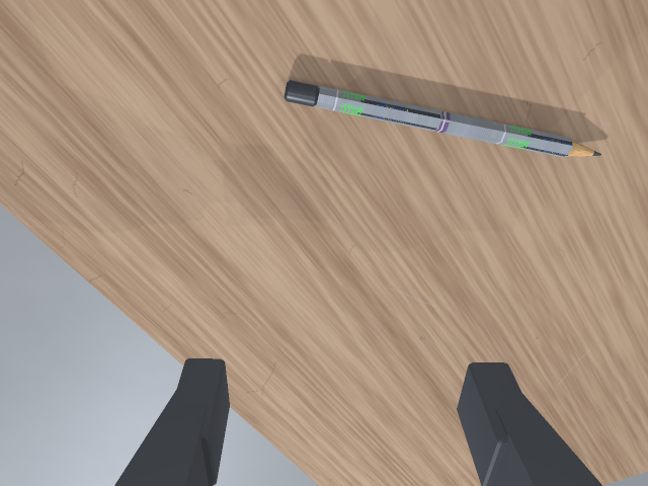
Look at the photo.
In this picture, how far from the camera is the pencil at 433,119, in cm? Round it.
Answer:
It's roughly 16 cm from the lens.
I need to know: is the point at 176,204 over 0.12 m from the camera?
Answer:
yes
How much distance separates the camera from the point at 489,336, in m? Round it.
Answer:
The depth is 0.22 m.
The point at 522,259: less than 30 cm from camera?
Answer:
yes
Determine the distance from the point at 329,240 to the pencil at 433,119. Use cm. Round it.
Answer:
My estimate is 6 cm.
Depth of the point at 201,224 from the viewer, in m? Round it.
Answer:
Depth: 0.19 m.
